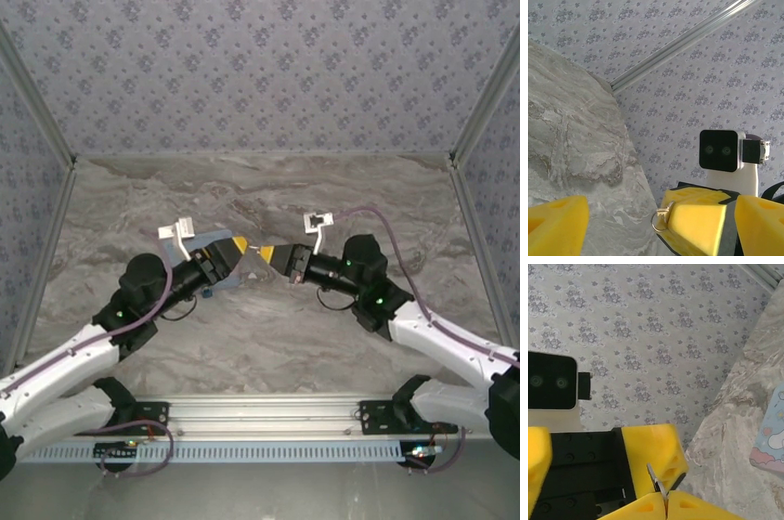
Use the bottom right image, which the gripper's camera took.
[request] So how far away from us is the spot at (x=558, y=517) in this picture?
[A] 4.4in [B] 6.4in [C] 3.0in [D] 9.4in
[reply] B
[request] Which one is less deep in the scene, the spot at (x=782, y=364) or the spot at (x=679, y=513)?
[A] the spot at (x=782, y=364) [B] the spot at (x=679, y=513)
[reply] B
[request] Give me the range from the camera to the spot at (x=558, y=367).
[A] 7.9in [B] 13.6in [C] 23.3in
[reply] A
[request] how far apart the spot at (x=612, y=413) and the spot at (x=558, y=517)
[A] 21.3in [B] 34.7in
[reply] A
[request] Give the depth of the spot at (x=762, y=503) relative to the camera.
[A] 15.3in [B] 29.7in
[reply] A
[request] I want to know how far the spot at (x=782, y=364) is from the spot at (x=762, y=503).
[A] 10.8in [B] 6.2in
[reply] A
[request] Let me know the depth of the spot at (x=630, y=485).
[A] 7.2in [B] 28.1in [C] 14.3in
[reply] A
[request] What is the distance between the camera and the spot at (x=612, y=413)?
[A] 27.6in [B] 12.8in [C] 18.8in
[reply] A
